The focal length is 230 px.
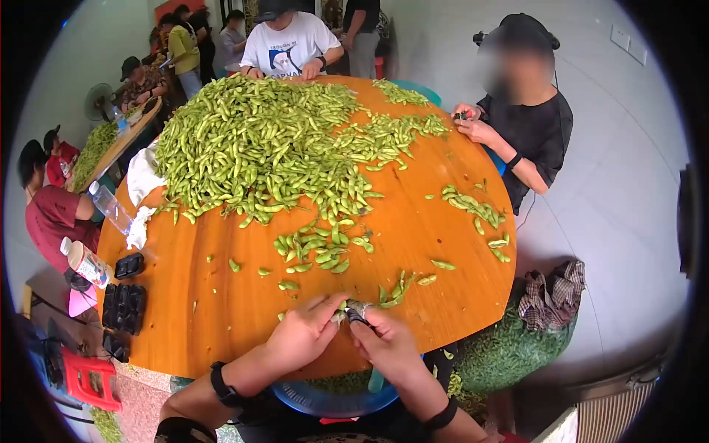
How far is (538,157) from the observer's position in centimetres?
53.5

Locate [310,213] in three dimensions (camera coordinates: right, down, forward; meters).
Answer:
(-0.079, -0.015, 0.449)

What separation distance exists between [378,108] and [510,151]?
47.1 centimetres

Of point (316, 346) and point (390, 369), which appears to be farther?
point (316, 346)

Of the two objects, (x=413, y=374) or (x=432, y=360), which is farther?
(x=432, y=360)

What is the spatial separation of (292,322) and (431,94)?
1860 mm

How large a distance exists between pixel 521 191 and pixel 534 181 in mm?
146

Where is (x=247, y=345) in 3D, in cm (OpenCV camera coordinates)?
(-16.4, 19.9, 29.6)

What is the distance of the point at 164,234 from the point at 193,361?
0.987 ft

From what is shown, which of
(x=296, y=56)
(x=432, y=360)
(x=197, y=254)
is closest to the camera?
(x=197, y=254)

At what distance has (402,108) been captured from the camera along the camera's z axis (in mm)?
730

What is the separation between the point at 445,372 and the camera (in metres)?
0.421

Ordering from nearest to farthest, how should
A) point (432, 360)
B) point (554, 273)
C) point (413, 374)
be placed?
point (413, 374), point (432, 360), point (554, 273)

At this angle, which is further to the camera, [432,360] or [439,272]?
[432,360]

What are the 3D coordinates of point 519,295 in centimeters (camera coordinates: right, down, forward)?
(65.6, 28.7, 66.4)

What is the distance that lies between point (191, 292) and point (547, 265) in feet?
4.685

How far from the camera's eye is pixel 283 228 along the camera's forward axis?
42.3 cm

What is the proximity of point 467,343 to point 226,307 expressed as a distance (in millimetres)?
949

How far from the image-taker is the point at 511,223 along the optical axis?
1.480ft

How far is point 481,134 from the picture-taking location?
0.593 m

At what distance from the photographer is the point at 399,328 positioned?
25.4cm

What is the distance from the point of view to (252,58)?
0.897 metres

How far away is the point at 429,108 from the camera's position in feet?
2.462
